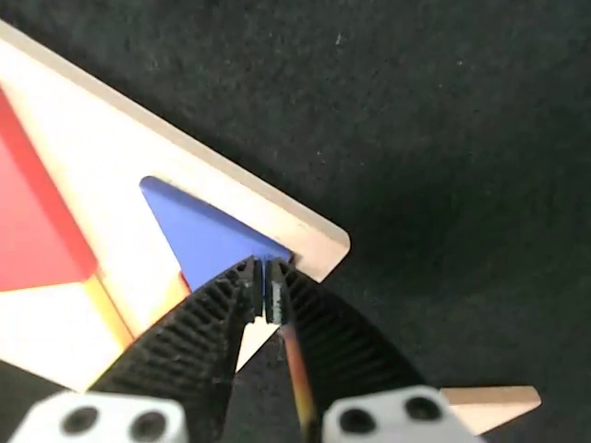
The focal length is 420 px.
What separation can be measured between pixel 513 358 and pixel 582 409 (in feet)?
0.156

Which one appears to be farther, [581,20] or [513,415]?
[513,415]

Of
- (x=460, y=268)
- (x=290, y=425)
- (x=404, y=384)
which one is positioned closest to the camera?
(x=404, y=384)

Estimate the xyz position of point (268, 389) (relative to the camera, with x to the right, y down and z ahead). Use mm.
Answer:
(-9, 72, 176)

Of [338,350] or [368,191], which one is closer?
[338,350]

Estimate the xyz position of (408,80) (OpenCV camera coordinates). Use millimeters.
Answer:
(31, -35, 108)

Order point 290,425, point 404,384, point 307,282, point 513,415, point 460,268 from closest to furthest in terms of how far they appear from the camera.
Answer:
point 404,384
point 307,282
point 460,268
point 513,415
point 290,425

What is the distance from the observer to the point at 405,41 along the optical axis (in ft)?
0.340

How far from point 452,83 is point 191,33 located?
6.8cm

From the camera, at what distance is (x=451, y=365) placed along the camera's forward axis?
0.163 meters

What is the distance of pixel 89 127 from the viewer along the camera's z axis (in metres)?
0.114

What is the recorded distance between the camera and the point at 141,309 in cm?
15.2

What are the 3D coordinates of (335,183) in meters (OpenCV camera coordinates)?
(0.014, -0.010, 0.125)

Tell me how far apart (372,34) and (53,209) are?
102 millimetres

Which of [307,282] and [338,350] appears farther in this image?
[307,282]

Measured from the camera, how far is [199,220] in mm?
119

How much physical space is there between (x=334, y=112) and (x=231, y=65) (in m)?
0.030

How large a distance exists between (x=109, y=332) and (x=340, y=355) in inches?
3.86

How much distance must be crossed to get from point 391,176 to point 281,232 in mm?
36

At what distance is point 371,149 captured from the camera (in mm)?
118

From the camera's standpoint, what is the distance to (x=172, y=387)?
8.2 centimetres

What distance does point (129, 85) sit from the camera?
0.371ft

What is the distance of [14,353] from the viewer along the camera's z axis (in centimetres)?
16.6
